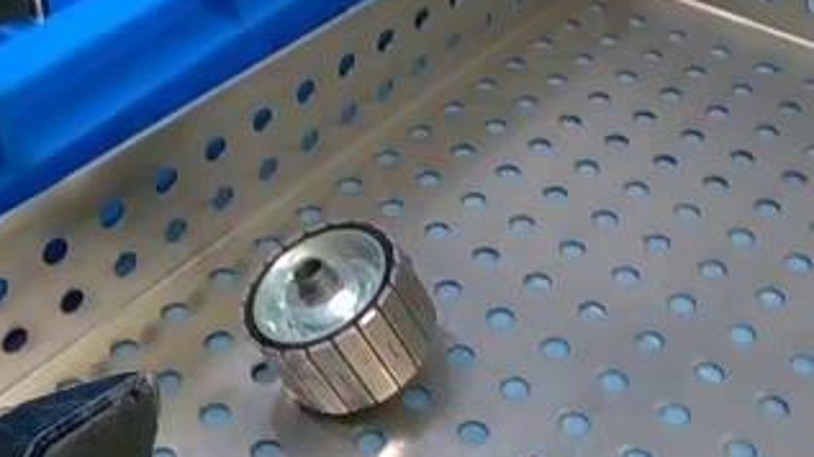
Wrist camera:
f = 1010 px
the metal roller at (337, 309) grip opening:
3 centimeters
